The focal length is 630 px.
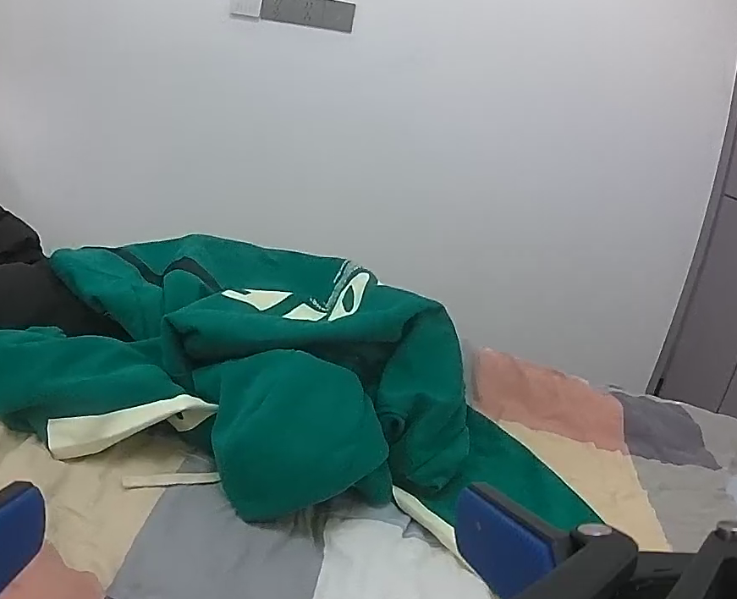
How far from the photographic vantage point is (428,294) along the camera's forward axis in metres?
1.70

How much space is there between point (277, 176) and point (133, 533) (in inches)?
47.22

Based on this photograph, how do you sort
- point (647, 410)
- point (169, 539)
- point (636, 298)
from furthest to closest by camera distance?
point (636, 298), point (647, 410), point (169, 539)

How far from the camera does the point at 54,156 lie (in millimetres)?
1523

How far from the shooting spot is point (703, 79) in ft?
5.03

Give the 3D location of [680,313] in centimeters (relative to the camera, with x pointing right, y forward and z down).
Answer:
(97.4, 178.3, 2.6)

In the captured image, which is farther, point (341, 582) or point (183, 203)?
point (183, 203)

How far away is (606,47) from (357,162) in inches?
29.62

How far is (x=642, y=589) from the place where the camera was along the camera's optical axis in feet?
0.28

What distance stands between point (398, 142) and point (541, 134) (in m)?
0.38

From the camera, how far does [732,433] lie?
37.96 inches

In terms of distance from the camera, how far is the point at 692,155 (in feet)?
5.24

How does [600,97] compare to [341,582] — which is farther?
[600,97]

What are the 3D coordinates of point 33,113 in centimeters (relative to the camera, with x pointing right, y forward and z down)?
(-88.0, 148.3, -52.3)

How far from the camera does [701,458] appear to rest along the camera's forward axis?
2.923 feet

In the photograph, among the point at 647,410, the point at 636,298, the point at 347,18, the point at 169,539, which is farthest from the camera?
the point at 636,298

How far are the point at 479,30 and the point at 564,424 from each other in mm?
1034

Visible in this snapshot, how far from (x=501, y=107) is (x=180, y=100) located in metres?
0.81

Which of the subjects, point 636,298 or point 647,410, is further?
point 636,298

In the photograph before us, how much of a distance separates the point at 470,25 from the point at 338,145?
1.529 feet

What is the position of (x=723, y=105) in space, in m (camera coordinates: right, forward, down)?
(1.050, 1.555, -0.565)

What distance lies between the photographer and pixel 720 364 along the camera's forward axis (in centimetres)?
178.4

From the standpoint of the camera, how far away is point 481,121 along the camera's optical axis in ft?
5.11
